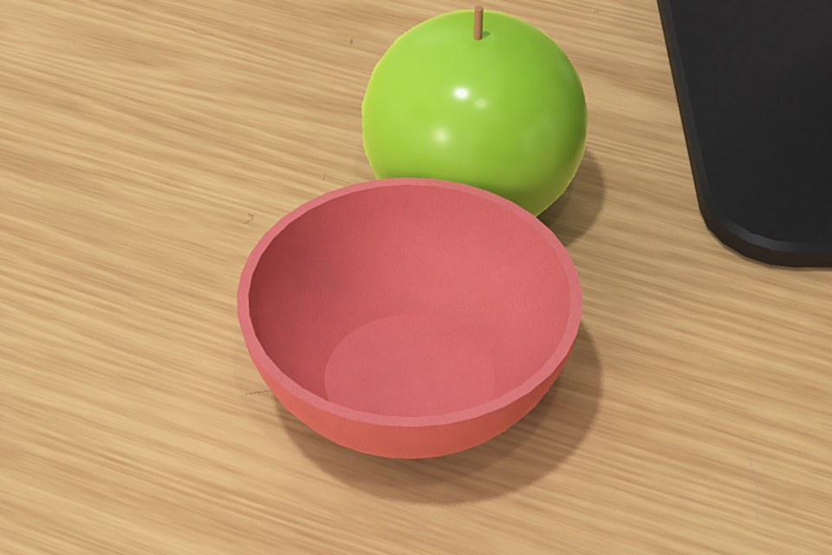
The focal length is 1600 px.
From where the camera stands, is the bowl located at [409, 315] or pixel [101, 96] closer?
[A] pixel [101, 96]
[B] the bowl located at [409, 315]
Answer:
B
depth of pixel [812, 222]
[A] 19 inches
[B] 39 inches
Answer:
A
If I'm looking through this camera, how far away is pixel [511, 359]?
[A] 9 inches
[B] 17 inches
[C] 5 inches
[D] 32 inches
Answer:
B
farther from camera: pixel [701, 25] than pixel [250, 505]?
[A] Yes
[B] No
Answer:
A
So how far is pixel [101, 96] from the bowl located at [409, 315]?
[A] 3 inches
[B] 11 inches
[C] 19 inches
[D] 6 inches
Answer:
D
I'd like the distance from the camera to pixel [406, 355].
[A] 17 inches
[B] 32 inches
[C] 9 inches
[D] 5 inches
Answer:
A
